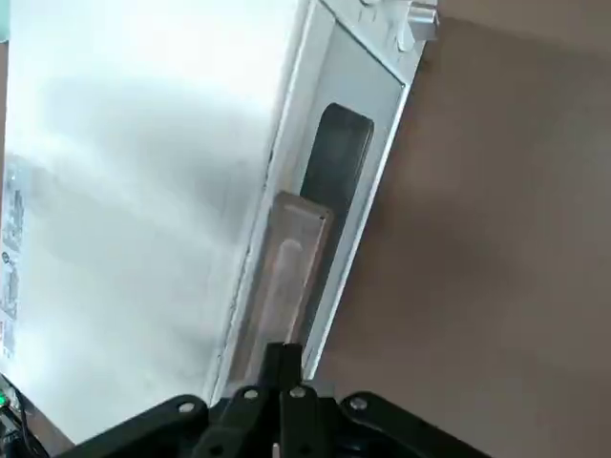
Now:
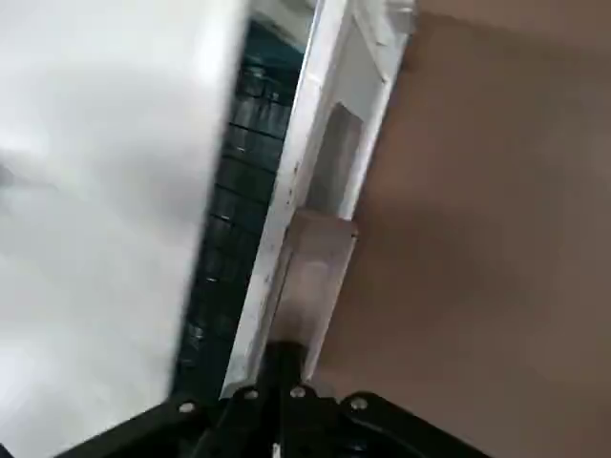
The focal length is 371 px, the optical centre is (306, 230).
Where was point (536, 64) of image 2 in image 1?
[549, 69]
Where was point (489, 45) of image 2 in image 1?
[504, 50]
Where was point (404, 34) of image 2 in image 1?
[423, 41]
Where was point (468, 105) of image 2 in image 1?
[484, 107]
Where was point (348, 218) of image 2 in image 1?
[369, 214]
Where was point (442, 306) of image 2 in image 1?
[458, 296]
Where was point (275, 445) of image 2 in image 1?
on the gripper
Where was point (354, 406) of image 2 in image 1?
on the gripper
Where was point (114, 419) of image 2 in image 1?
hidden
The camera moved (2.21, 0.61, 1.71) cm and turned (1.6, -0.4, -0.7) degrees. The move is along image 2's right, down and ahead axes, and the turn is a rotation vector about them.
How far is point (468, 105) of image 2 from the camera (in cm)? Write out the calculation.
In image 1: (484, 107)
Lens distortion: small
Without the rotation = (484, 107) rotated by (-1.6, 0.4, 0.7) degrees = (487, 120)
Disparity in x = 487 − 468 = 19 px
Pixels from centre = 487 − 306 = 181 px
Depth = (focal length × move right − pixels from centre × move ahead) ÷ disparity = (371 × 2.21 − 181 × 1.71) ÷ 19 = (819.91 − 309.51) ÷ 19 = 510.4 ÷ 19 = 26.9 cm
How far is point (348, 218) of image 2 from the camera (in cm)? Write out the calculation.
In image 1: (369, 214)
Lens distortion: small
Without the rotation = (369, 214) rotated by (-1.6, 0.4, 0.7) degrees = (372, 225)
Disparity in x = 372 − 348 = 24 px
Pixels from centre = 372 − 306 = 66 px
Depth = (focal length × move right − pixels from centre × move ahead) ÷ disparity = (371 × 2.21 − 66 × 1.71) ÷ 24 = (819.91 − 112.86) ÷ 24 = 707.05 ÷ 24 = 29.5 cm
